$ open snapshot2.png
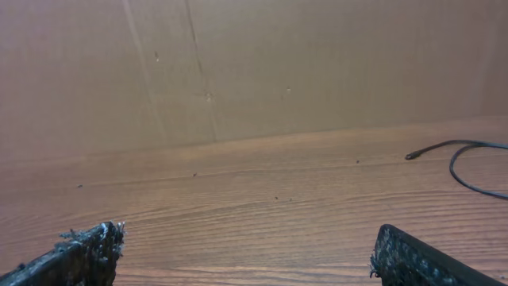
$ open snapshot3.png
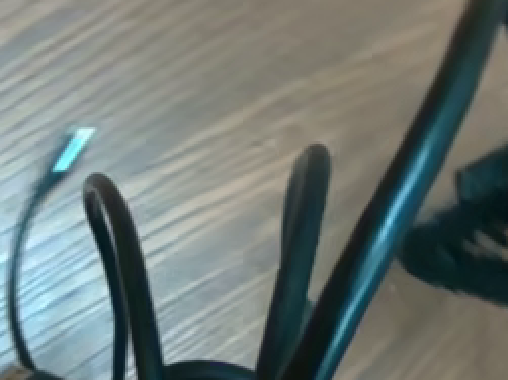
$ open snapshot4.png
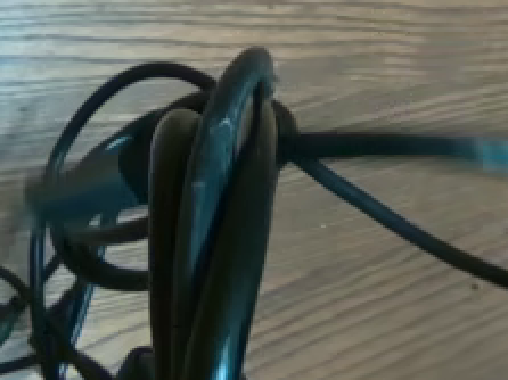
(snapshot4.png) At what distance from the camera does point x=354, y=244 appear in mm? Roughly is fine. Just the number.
408
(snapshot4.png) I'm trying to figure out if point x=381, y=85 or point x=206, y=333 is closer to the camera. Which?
point x=206, y=333
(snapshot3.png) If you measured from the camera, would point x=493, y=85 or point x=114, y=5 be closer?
point x=114, y=5
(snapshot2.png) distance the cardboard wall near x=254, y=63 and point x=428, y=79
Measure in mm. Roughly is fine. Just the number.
378
